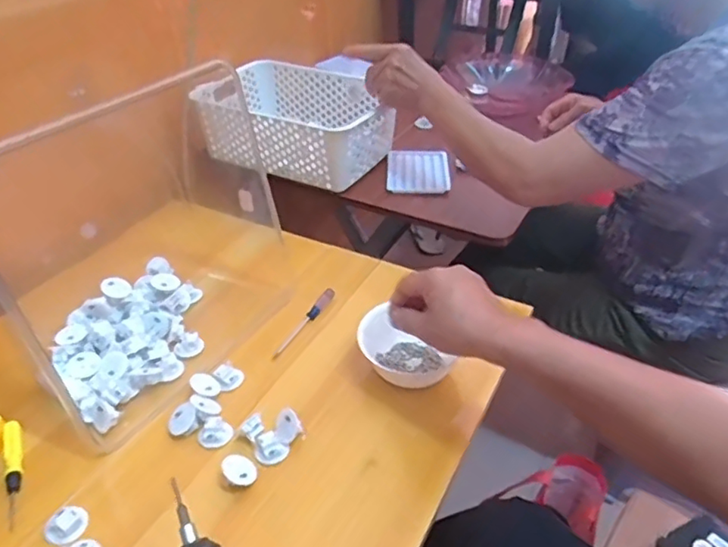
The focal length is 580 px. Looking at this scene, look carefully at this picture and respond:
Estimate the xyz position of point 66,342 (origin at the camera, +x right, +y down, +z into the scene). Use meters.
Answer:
(-0.320, 0.074, 0.627)

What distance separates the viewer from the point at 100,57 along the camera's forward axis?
2.585ft

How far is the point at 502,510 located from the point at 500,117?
775 millimetres

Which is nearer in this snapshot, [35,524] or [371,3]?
[35,524]

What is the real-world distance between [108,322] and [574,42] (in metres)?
1.77

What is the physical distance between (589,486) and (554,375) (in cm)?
54.1

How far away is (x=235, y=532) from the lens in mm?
573

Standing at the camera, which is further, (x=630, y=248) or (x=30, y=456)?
(x=630, y=248)

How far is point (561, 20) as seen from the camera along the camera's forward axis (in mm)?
1874

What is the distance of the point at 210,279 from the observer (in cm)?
77.7

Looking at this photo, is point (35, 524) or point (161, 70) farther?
point (161, 70)

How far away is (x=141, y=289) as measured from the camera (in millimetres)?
695

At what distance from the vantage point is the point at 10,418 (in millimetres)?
592

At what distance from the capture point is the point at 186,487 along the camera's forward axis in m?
0.57

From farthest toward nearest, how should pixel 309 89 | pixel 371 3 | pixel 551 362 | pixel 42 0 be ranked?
pixel 371 3, pixel 309 89, pixel 42 0, pixel 551 362

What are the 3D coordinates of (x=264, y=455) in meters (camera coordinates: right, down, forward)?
(-0.095, 0.174, 0.556)

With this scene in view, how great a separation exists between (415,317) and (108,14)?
0.60 meters

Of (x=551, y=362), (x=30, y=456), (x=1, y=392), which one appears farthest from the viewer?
(x=1, y=392)

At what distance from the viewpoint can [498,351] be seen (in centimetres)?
47.3

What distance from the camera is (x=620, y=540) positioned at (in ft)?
2.48

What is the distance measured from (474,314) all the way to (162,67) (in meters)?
0.65

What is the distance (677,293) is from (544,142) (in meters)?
0.30

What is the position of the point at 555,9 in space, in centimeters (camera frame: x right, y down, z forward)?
(60.5, -83.5, 184.0)
